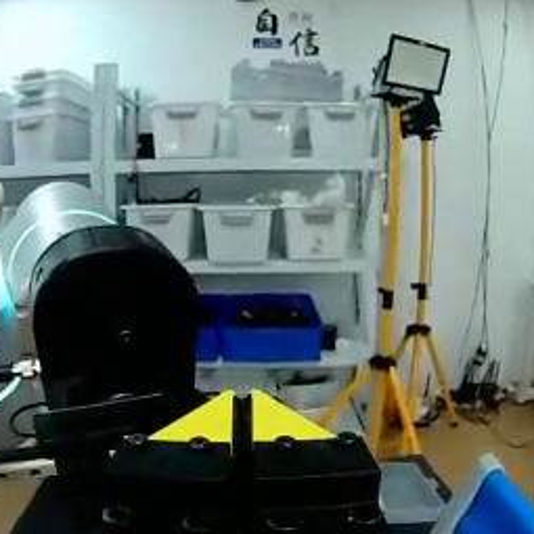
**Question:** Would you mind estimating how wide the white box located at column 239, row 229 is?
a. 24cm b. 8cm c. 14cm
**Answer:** a. 24cm

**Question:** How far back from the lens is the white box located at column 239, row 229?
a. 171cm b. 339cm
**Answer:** a. 171cm

